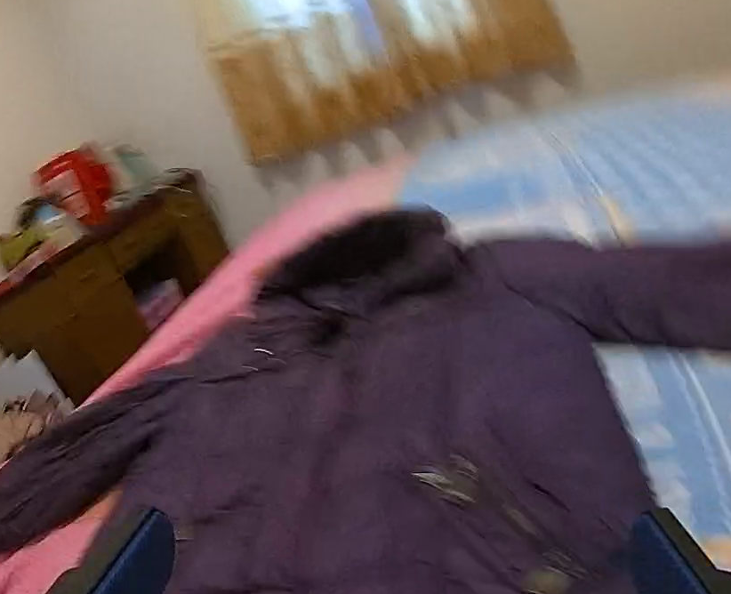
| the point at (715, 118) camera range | 74.4 cm |
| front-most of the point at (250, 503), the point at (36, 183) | The point at (250, 503) |
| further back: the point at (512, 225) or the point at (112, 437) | The point at (512, 225) |
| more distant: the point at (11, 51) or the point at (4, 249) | The point at (11, 51) |
